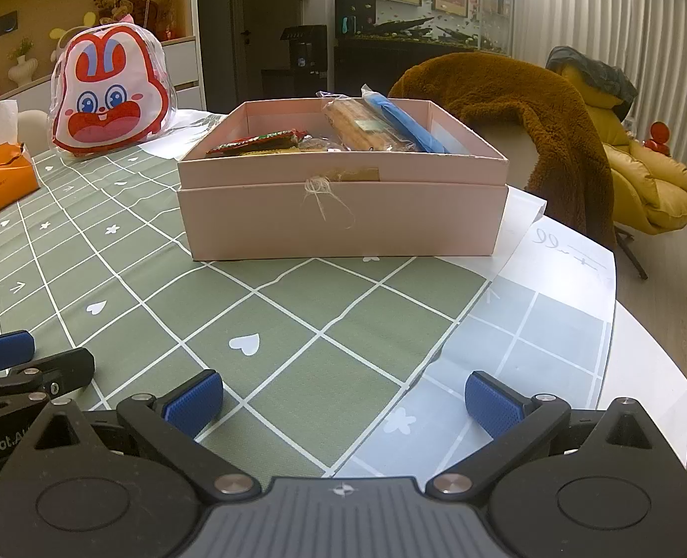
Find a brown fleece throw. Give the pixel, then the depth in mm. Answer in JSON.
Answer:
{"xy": [528, 116], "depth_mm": 500}

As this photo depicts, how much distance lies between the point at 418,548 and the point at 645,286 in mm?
2039

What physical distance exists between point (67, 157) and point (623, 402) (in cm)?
71.6

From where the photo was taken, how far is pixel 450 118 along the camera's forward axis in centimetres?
28.8

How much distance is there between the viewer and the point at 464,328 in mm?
181

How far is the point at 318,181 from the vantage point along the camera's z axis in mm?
197

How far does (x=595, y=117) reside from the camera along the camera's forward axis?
1.469 meters

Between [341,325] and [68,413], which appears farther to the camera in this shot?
[341,325]

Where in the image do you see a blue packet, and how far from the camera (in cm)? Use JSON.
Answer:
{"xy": [408, 126], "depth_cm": 23.1}

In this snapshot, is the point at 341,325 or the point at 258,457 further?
the point at 341,325

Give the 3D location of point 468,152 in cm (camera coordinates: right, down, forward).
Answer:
(9.3, -9.5, 25.5)

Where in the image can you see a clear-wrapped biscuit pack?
[364,126]

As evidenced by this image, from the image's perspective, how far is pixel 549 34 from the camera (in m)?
3.056

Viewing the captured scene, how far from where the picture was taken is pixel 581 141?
0.470 m

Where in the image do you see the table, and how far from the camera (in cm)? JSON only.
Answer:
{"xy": [289, 310], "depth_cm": 19.0}

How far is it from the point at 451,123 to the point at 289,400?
25.7cm

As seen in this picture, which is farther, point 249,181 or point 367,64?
point 367,64

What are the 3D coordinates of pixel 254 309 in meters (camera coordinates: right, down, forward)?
(-0.047, 0.016, 0.191)

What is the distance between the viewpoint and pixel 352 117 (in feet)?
0.936

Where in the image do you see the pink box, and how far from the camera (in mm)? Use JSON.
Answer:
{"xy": [344, 220], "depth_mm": 215}

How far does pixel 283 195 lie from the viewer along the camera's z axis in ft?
0.666

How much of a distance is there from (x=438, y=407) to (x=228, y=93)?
320.5cm

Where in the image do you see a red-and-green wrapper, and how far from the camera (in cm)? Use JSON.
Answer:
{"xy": [259, 143], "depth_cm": 24.0}
